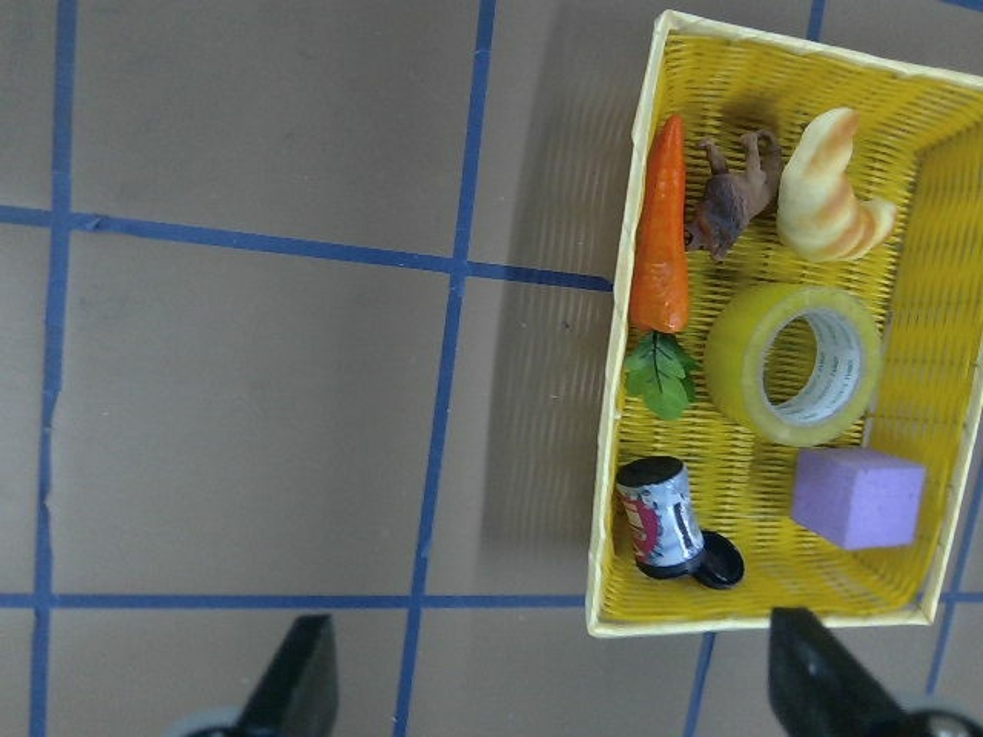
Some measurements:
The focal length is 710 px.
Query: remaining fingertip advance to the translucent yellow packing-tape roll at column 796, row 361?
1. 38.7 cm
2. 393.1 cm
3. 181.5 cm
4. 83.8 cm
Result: 1. 38.7 cm
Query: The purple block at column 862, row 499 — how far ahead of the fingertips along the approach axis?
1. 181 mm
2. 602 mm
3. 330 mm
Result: 3. 330 mm
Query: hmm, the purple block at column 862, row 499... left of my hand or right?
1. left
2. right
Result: 2. right
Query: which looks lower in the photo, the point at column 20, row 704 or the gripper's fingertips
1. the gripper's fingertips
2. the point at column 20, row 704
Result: 2. the point at column 20, row 704
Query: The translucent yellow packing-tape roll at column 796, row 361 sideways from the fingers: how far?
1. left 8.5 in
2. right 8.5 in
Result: 2. right 8.5 in
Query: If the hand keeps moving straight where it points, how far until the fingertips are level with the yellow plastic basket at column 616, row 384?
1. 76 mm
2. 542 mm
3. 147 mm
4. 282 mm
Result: 4. 282 mm
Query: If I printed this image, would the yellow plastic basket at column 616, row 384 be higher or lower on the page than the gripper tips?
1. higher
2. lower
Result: 1. higher
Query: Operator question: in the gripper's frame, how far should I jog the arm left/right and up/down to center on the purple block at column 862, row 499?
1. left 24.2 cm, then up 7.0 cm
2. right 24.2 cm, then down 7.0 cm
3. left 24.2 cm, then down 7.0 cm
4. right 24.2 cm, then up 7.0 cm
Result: 2. right 24.2 cm, then down 7.0 cm
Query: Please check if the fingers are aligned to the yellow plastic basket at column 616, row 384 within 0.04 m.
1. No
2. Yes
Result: 1. No
